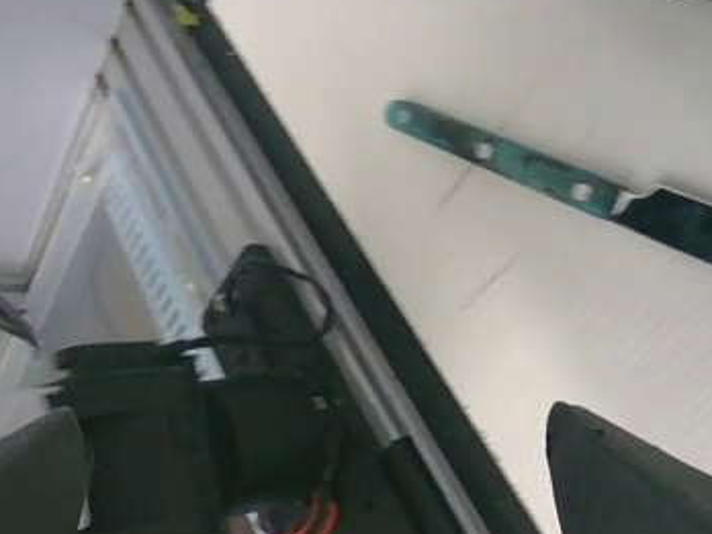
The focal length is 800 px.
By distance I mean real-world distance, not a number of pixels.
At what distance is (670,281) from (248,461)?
17.7 centimetres

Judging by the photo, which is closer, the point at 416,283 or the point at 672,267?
the point at 672,267

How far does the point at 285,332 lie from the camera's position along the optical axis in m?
0.387

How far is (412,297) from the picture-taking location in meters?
0.346

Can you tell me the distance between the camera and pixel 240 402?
33.6 centimetres

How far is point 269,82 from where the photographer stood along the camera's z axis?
41.7cm

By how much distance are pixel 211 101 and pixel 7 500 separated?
0.376m

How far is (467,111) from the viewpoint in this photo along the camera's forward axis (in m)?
0.323

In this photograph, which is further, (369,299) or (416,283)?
(369,299)

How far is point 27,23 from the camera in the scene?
0.498 meters

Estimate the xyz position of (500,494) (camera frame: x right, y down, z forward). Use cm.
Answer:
(5.7, 9.0, 31.3)

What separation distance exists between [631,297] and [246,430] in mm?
161

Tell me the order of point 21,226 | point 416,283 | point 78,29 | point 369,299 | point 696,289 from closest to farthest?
point 696,289 → point 416,283 → point 369,299 → point 78,29 → point 21,226

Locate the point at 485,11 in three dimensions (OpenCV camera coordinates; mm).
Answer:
(50, -98, 317)

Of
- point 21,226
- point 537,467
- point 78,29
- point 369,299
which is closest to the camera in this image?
point 537,467

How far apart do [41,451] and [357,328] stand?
0.835 feet

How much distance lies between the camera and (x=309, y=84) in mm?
394

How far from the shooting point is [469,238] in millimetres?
323

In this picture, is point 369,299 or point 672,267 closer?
point 672,267

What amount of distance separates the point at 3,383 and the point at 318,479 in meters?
0.433

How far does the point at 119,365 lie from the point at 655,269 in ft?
0.643

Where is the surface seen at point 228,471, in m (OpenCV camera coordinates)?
(-0.052, 0.083, 0.318)

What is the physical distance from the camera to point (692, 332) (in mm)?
257
